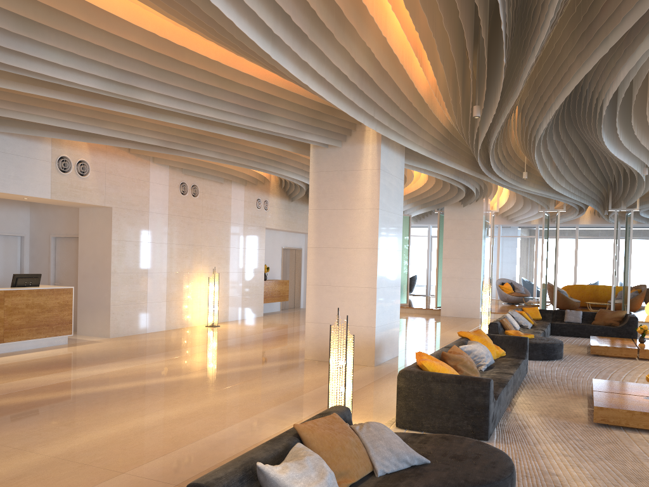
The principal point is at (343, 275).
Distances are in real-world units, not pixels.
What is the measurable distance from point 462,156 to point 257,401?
660 centimetres

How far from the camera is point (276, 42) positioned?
17.2 feet

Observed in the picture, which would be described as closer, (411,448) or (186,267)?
(411,448)

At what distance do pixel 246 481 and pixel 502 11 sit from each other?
379cm

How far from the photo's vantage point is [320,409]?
20.4 feet

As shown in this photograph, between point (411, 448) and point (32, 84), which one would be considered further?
point (32, 84)

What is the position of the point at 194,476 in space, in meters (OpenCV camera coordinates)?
(-1.12, 1.50, 4.22)

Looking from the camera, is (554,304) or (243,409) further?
(554,304)

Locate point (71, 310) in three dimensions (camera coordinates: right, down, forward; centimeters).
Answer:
(-500, 63, 1032)

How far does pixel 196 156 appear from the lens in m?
10.5

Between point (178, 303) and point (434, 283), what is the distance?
1538 centimetres

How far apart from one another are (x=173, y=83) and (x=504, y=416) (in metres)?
5.36

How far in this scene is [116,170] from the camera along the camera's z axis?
11.2m

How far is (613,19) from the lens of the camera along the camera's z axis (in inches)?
178

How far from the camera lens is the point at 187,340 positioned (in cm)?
1114

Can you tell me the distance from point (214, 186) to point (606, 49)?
10.8m

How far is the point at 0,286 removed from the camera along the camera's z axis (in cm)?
1187

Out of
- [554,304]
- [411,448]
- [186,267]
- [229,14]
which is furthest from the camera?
[554,304]

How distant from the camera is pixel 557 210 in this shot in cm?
1722

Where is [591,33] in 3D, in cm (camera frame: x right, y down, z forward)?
(217, -213, 494)

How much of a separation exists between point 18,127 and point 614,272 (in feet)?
50.1

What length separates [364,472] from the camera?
3425 mm

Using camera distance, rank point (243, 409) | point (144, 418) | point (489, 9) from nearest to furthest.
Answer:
point (144, 418) < point (243, 409) < point (489, 9)
